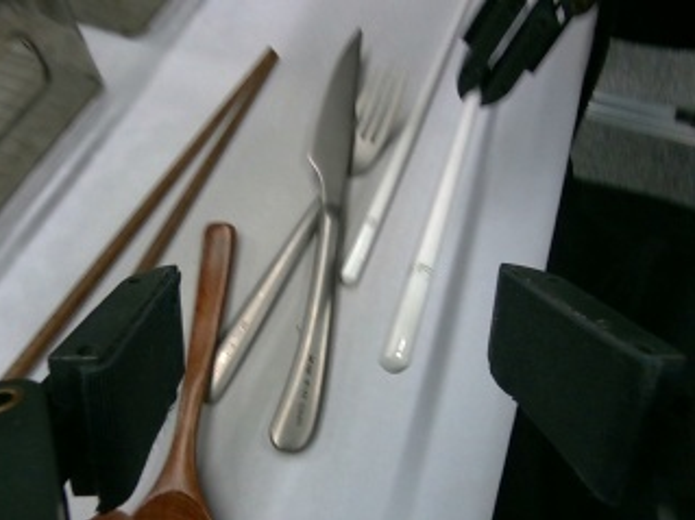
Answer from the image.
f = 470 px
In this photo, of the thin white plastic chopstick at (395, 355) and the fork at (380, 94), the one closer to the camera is the thin white plastic chopstick.
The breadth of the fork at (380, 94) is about 2.1cm.
